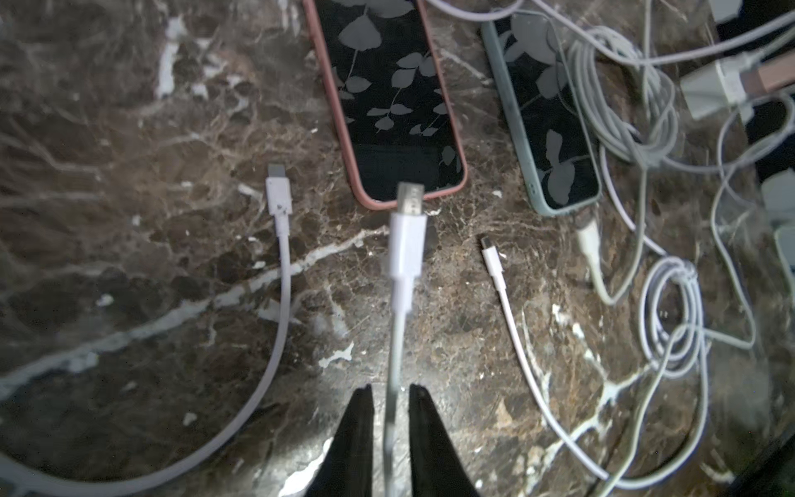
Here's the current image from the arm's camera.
Getting the TCP in line with the mint-cased phone at column 553, row 145 takes 12.3 centimetres to the right and 5.3 centimetres up.
The mint-cased phone at column 553, row 145 lies ahead of the gripper tips, along the gripper axis, by 15.4 centimetres.
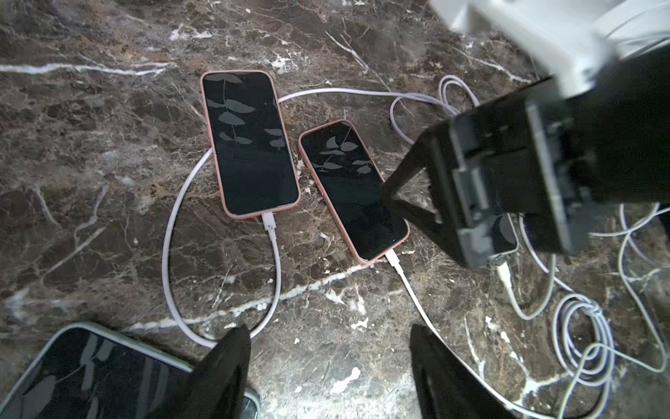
The pink-cased phone at column 289, row 205 lies ahead of the gripper tips, along the gripper axis, by 14.6 centimetres.
